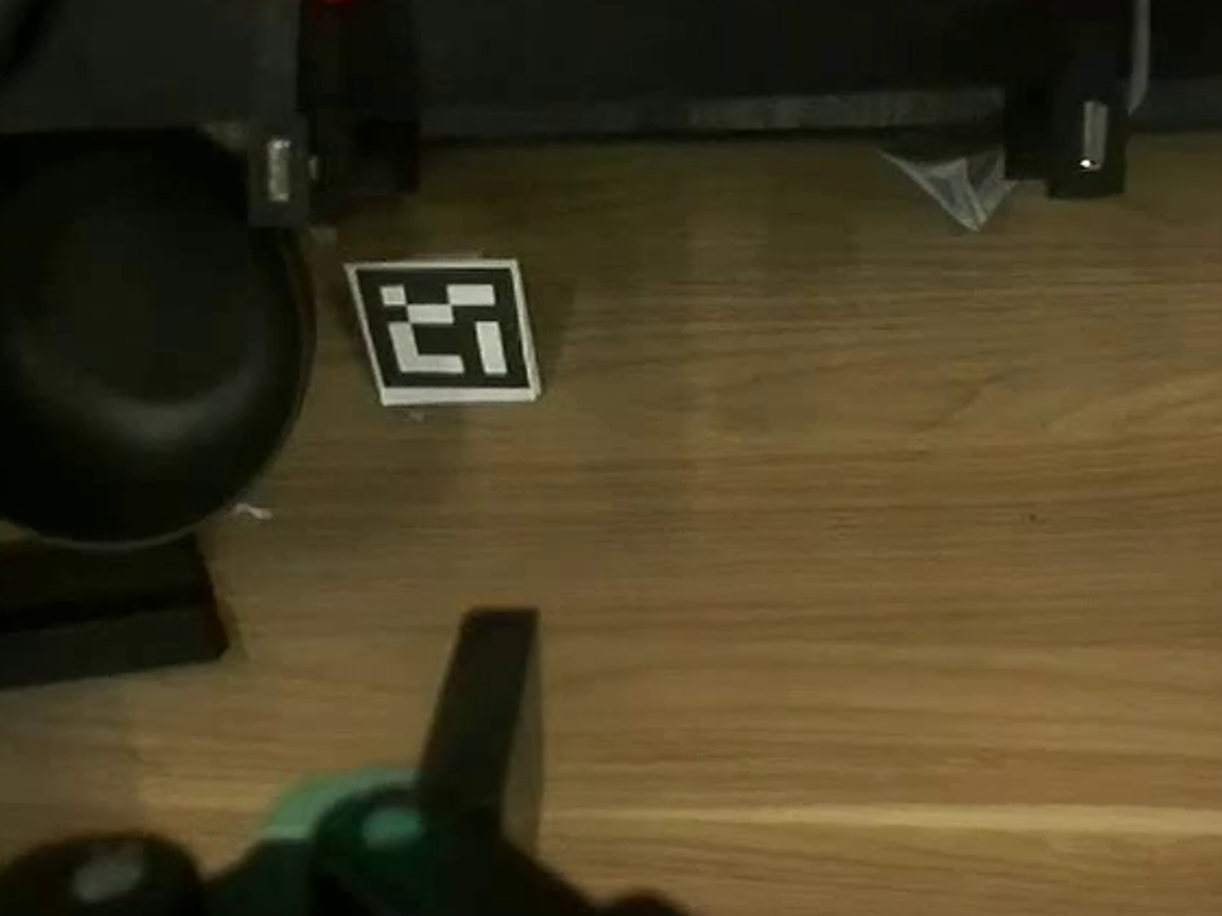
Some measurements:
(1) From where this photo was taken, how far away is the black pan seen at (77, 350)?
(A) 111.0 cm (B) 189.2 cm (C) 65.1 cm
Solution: C
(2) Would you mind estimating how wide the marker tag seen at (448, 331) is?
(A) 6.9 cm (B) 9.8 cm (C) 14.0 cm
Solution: A
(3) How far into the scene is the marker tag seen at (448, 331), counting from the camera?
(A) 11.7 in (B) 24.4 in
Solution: B
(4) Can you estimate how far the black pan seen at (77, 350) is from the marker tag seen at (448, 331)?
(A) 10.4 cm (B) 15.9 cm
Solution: B
